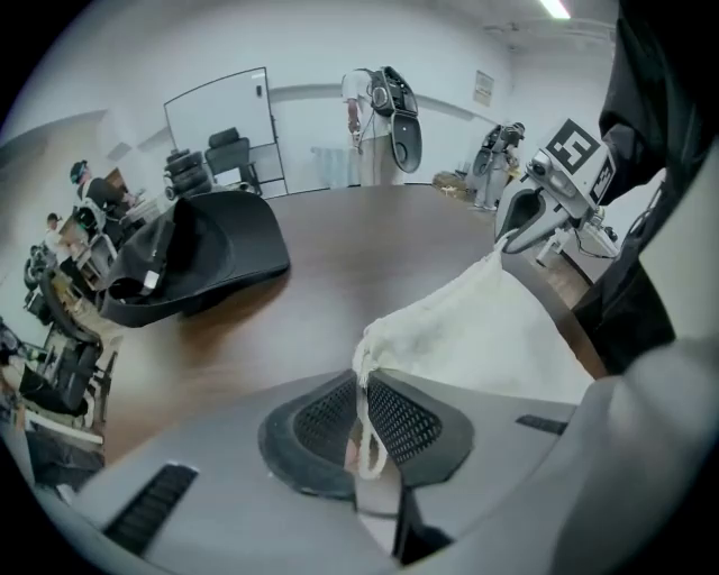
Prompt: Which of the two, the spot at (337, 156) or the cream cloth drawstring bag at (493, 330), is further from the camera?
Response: The spot at (337, 156)

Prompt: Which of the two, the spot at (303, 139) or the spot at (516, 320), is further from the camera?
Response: The spot at (303, 139)

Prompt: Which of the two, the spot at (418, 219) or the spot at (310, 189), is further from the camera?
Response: The spot at (310, 189)

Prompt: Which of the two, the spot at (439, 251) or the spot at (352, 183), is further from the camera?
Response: The spot at (352, 183)

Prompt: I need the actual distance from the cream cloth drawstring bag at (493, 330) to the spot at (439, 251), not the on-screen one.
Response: 6.6 inches

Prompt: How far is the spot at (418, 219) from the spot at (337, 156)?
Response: 59.0 inches

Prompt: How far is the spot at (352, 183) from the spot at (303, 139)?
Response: 41.8 inches

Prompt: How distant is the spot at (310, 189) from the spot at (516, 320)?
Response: 105.6 inches

